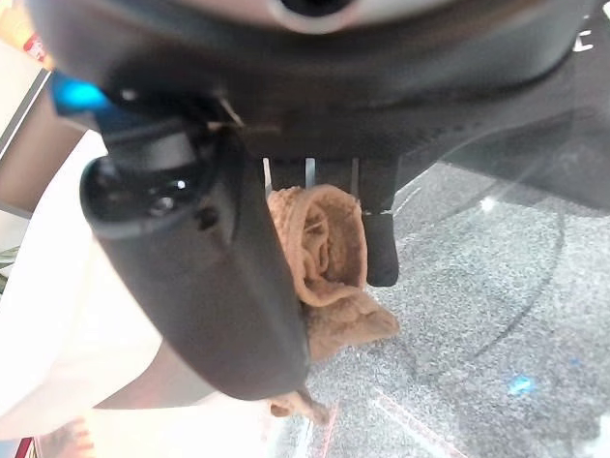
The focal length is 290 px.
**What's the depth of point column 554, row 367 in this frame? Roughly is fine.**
~34 centimetres

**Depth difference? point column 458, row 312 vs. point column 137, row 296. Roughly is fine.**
~35 centimetres

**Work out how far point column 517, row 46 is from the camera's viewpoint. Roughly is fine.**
~5 centimetres

